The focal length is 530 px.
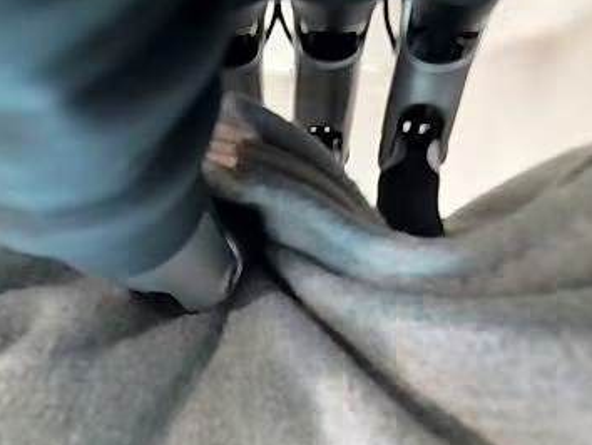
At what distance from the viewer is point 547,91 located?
22.81 inches

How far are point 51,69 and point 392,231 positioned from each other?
66mm

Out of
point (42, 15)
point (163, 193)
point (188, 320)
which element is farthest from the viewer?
point (188, 320)

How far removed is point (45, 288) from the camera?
0.281 ft

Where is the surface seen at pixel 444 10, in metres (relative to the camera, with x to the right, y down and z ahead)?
(0.027, -0.039, 0.109)

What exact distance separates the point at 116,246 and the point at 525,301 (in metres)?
0.07

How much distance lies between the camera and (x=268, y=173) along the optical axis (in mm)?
105

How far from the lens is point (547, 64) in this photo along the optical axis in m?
0.59

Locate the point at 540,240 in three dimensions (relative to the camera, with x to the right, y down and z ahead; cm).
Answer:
(4.3, 0.4, 10.2)

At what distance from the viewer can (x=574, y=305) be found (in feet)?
0.31

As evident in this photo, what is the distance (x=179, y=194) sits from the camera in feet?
0.24

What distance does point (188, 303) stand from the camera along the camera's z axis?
0.10 metres

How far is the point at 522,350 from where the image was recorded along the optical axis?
3.53 inches

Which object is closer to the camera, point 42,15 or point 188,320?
point 42,15

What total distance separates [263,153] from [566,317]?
6.1 centimetres

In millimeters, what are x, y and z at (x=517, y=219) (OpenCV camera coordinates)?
(39, 0, 102)

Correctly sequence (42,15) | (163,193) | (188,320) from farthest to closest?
(188,320)
(163,193)
(42,15)

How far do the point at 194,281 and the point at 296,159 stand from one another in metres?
0.03

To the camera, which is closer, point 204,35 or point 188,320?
point 204,35

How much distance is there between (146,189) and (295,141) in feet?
0.17

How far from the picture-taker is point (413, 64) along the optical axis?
0.13 meters

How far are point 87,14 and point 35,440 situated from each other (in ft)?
0.20

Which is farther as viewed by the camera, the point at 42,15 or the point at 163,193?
the point at 163,193
